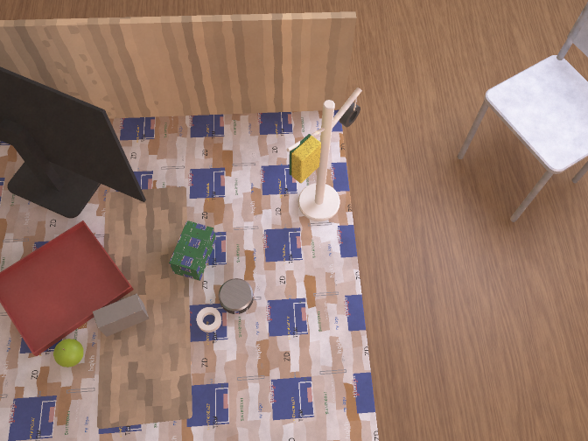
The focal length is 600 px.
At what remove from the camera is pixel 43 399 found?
4.629 ft

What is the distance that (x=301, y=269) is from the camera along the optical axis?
1.555 metres

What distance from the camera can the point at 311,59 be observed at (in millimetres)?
1566

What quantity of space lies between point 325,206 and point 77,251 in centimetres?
65.5

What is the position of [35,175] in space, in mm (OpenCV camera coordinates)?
(-676, -118, 1603)

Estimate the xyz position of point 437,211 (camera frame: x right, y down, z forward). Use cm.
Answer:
(63.8, -4.1, 264.1)

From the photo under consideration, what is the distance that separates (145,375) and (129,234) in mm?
377

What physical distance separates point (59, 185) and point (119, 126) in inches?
9.63

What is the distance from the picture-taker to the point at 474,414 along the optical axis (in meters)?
2.265

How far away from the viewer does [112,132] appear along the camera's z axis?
1222mm

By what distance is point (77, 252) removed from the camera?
5.135 ft

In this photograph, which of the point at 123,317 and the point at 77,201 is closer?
the point at 123,317

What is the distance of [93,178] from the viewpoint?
4.957ft

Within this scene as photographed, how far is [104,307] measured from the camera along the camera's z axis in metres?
1.427

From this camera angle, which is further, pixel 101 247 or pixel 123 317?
pixel 101 247

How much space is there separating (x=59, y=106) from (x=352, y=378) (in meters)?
0.886

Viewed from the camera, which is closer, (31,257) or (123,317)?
(123,317)

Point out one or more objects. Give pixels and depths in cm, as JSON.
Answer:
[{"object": "box", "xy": [192, 250], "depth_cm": 149.3}, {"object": "tray", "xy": [59, 287], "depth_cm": 152.4}]
